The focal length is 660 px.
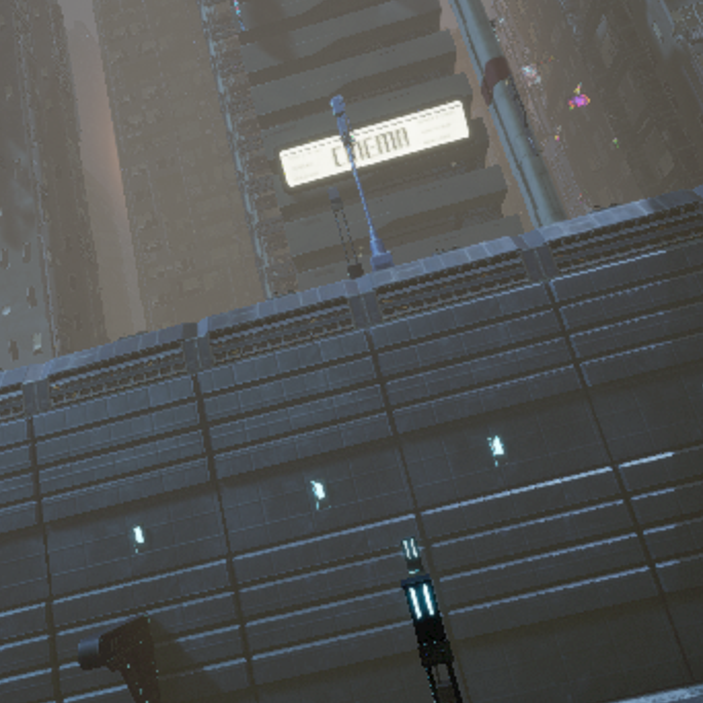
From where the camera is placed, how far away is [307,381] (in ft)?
71.2

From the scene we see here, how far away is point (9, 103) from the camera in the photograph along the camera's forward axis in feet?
135

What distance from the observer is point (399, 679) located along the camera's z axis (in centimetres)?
2002

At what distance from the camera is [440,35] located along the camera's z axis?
122 ft

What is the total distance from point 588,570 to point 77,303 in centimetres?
3690

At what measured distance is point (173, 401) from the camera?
71.7 ft

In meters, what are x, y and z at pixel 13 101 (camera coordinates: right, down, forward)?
(-22.81, -16.86, 41.23)

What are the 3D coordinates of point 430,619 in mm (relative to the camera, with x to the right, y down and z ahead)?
(927, 3261, 8518)

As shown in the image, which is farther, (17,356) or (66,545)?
(17,356)

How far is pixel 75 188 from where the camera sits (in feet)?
152

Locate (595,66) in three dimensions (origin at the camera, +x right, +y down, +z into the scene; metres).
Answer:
(15.46, -18.42, 42.35)

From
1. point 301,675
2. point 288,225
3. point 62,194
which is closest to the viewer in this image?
point 301,675

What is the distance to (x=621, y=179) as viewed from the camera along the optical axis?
46091 millimetres

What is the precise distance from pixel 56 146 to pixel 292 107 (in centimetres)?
2156

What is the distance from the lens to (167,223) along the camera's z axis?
68.5 meters

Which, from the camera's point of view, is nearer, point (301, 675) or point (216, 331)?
point (301, 675)

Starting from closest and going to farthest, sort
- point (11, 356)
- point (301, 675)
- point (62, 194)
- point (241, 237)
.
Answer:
1. point (301, 675)
2. point (11, 356)
3. point (62, 194)
4. point (241, 237)

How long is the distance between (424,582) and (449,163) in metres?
32.2

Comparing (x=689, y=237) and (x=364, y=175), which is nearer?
(x=689, y=237)

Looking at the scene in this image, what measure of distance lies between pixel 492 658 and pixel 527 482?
5.09 meters

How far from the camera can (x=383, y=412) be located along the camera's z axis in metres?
21.6

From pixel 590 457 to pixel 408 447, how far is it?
215 inches

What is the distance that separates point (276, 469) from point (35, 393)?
9133 millimetres
